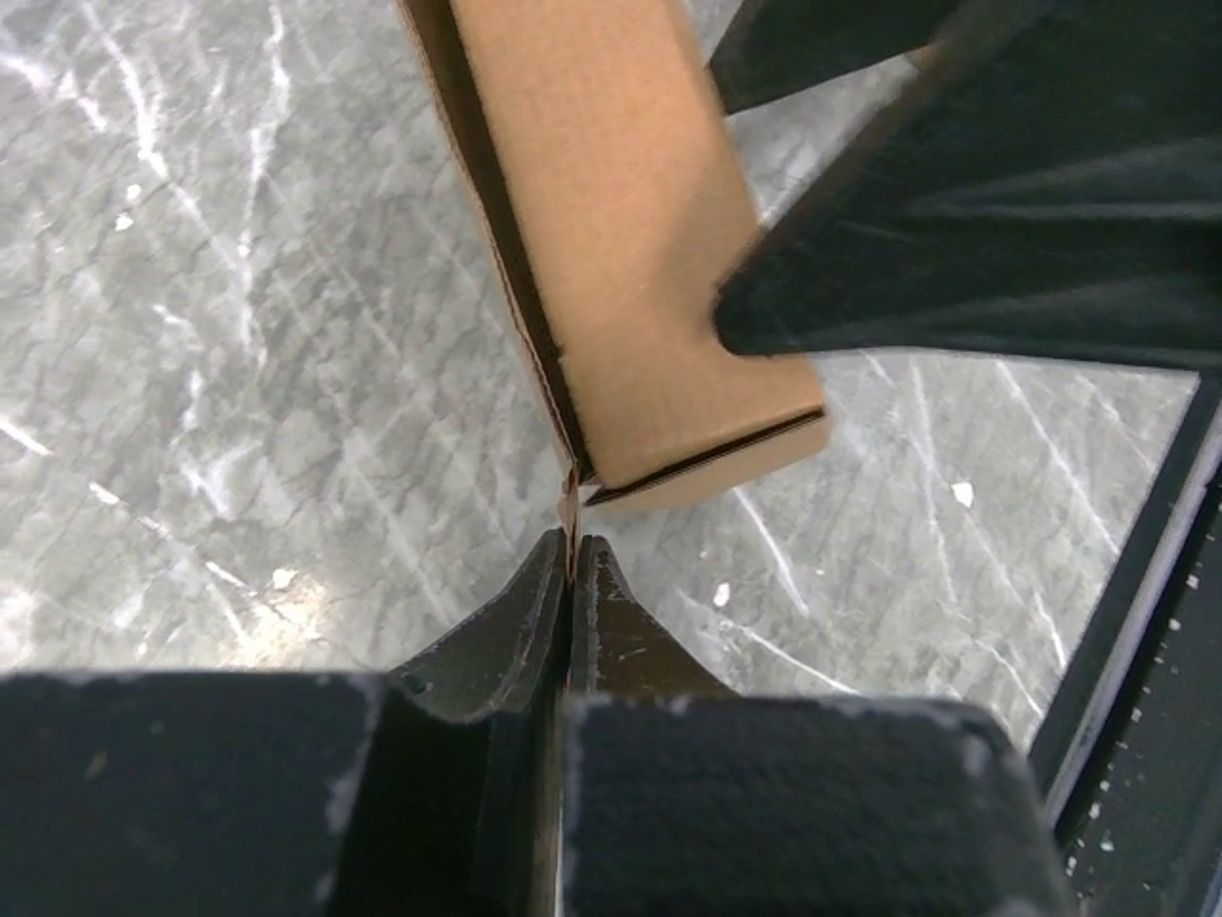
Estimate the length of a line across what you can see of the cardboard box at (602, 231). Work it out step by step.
Real size ≈ 5.4 cm
Opposite edges: (499, 268), (744, 181)
Apparent size = √((744 − 499)² + (268 − 181)²) = 260 px
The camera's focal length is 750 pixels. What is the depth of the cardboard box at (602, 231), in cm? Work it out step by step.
Distance = focal length × real size / apparent size = 750 × 5.4 / 260 = 15.6 cm
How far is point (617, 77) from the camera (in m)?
0.157
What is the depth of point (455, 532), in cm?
24.1
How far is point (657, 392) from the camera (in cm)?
14.8
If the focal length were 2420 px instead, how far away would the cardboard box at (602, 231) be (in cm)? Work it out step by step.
Distance = focal length × real size / apparent size = 2420 × 5.4 / 260 = 50.3 cm
